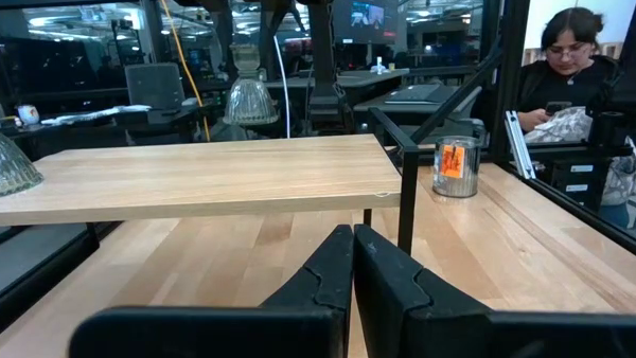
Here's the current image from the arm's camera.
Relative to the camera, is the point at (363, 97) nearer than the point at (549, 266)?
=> no
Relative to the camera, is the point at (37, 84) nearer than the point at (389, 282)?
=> no
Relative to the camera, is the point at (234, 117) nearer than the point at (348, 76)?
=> yes
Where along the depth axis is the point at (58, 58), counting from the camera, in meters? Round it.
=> ~3.1m
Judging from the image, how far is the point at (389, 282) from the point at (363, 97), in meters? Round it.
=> ~1.2m
